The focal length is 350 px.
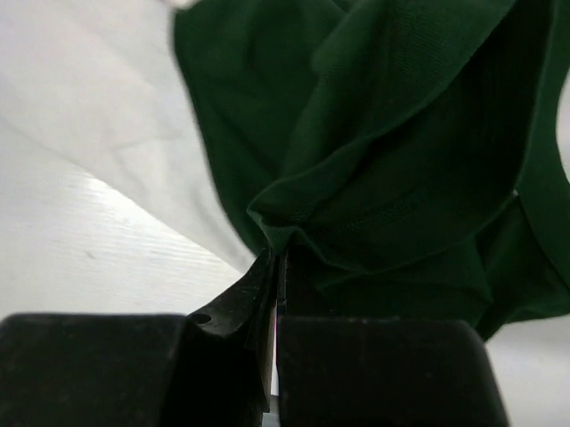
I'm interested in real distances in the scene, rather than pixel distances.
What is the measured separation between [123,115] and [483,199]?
18.1 cm

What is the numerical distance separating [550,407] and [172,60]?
299mm

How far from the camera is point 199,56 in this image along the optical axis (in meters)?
0.157

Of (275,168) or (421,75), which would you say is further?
(275,168)

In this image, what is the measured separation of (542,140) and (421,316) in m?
0.105

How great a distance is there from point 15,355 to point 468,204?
0.575ft

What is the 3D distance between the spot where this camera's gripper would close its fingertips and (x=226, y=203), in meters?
0.042

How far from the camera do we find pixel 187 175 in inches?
7.14

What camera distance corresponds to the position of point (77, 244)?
19.6 centimetres

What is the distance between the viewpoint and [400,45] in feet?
0.435

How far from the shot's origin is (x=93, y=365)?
0.031m

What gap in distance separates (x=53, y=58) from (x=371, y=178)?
164 mm

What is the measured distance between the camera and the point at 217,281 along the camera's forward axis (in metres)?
0.199

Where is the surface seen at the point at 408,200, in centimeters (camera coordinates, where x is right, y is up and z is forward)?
(5.5, 0.5, 16.6)

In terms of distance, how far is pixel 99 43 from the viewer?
0.542 ft

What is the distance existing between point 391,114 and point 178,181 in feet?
0.361

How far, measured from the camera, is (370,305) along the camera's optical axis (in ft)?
0.605

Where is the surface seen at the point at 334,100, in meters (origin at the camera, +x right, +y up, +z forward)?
(0.017, 0.044, 0.139)

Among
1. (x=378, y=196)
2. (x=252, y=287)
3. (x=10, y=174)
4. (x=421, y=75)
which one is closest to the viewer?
(x=252, y=287)

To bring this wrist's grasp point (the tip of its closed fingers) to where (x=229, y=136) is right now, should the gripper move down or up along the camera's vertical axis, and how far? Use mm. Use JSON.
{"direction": "up", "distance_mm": 55}

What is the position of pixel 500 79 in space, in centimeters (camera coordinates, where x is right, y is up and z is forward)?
(9.4, 6.0, 15.6)

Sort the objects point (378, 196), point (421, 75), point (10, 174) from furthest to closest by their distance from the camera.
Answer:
point (10, 174) > point (378, 196) > point (421, 75)

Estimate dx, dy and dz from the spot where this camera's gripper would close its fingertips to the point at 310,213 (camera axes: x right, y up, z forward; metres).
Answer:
(0.013, 0.018, 0.002)

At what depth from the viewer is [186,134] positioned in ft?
0.575

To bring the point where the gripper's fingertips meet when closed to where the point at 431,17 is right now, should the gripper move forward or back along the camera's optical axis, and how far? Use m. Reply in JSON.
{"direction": "back", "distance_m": 0.021}

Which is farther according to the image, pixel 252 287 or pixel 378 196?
pixel 378 196

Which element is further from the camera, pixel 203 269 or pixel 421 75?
pixel 203 269
